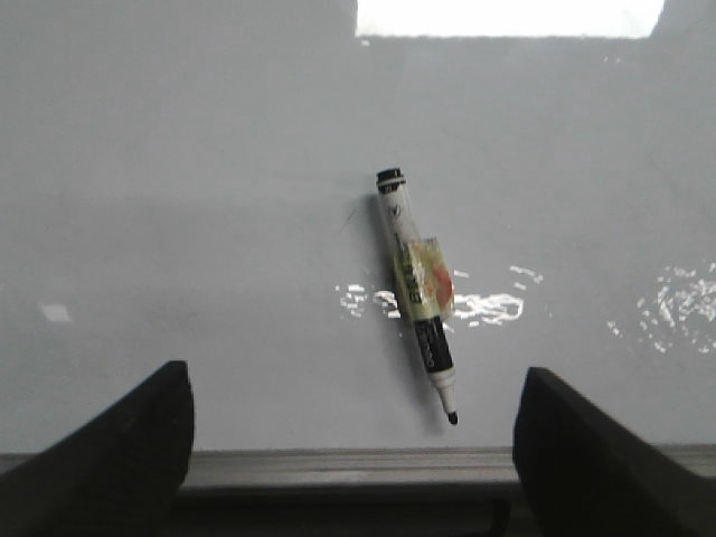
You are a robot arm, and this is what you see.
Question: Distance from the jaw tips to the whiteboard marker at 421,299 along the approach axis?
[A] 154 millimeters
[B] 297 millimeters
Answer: [A] 154 millimeters

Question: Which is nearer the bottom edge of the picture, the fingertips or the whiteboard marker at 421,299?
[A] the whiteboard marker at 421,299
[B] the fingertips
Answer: [B] the fingertips

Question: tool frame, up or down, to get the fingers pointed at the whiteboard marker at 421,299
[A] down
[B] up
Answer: [A] down

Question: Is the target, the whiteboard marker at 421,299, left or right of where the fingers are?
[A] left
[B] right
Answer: [B] right

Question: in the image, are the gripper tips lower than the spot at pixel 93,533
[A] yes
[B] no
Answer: [B] no

